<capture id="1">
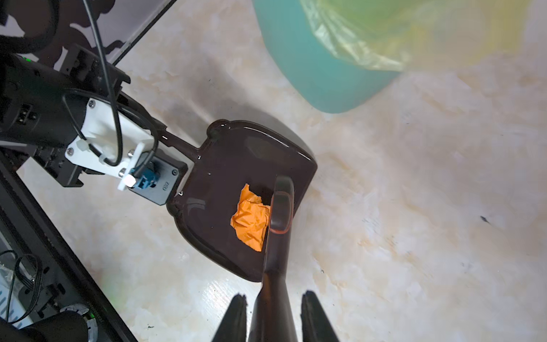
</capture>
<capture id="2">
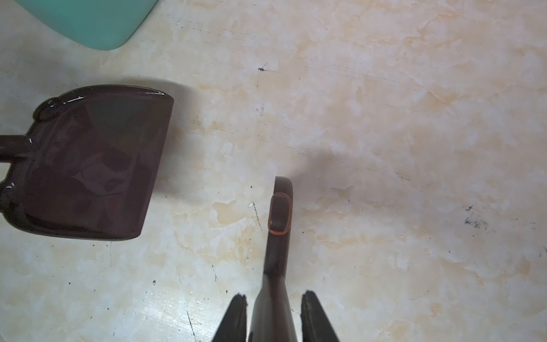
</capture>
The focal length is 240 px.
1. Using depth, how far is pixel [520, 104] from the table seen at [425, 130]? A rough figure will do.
5 inches.
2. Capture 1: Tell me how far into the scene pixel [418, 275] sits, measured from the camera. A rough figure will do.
12 inches.
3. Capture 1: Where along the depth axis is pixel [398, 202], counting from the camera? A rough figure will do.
12 inches.
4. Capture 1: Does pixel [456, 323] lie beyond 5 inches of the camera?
Yes.
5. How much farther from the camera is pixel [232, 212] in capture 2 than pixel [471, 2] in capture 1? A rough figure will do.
7 inches.
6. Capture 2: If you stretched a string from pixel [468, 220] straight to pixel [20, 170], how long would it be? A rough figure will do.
20 inches.
